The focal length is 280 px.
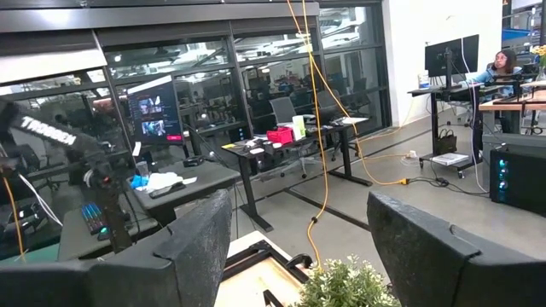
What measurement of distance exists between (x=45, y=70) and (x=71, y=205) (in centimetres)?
147.8

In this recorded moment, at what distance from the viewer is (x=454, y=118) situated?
484.7 centimetres

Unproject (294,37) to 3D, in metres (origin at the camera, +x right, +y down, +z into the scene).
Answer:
(0.259, -1.851, 4.373)

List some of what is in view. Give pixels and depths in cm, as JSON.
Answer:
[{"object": "person", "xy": [503, 63], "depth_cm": 272.6}]

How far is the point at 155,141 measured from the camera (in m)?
1.379

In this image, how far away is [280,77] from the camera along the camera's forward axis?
14.029 feet

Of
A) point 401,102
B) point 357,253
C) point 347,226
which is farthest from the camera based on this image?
point 401,102

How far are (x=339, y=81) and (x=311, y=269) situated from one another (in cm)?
498.3

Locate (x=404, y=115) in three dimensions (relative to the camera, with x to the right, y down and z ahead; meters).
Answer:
(2.596, -0.782, 5.656)

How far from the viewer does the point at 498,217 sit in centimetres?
232.4

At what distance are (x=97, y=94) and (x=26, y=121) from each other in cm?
312.4

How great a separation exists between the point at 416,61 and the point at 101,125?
17.677ft

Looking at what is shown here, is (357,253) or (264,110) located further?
(264,110)

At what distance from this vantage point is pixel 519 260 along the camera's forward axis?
0.179 ft

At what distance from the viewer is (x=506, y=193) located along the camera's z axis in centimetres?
248.5

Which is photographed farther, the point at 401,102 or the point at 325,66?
the point at 401,102

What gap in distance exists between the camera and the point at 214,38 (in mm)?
3717

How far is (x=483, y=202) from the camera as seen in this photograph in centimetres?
259.4
